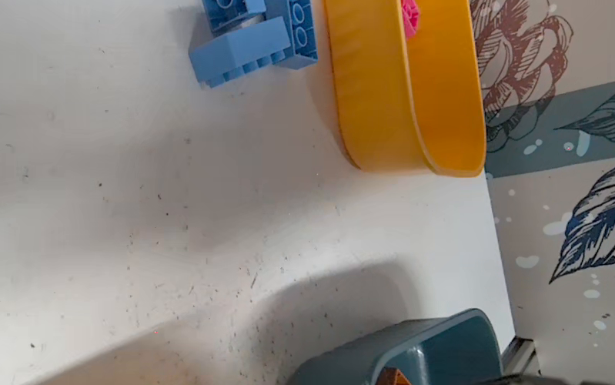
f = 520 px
Could you check if the point at 418,30 is closer to the camera than 90 centimetres? Reply YES or NO.

YES.

Is the point at 95,75 less than 45 centimetres from the camera? Reply YES or NO.

YES.

i need the depth for the point at 296,118

Depth: 40.7 centimetres.

The point at 536,51 and the point at 158,338: which of them is farther from the lens?

The point at 536,51 is farther.

Quick check: how far is the point at 158,338 from the point at 418,30?

It's about 41.9 centimetres.

Give me the range from the camera to the point at 305,109.

About 41.7 centimetres from the camera.

What is the distance between the camera and the point at 198,146?

That's 30.9 centimetres.

